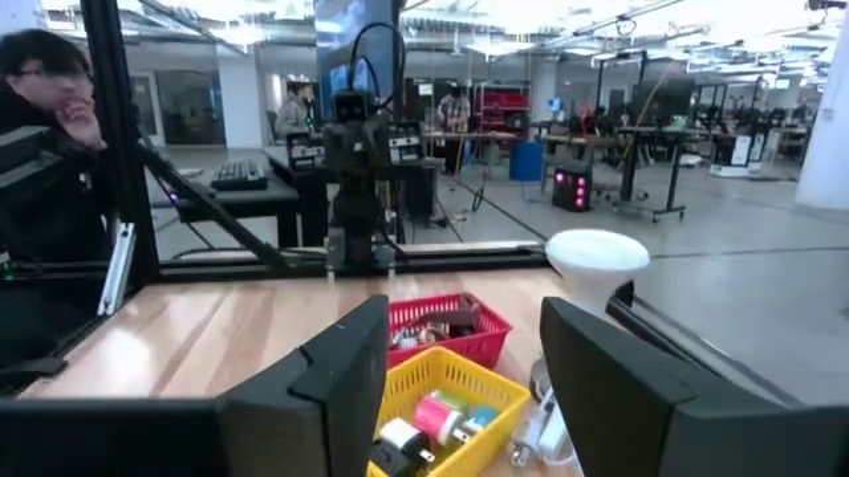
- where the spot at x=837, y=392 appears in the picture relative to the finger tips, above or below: below
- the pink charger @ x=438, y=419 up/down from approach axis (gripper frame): down 21 cm
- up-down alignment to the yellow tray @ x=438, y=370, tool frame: down 22 cm
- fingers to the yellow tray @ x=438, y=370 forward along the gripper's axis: 27 cm
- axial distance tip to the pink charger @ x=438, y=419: 19 cm
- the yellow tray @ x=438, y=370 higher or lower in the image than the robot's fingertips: lower
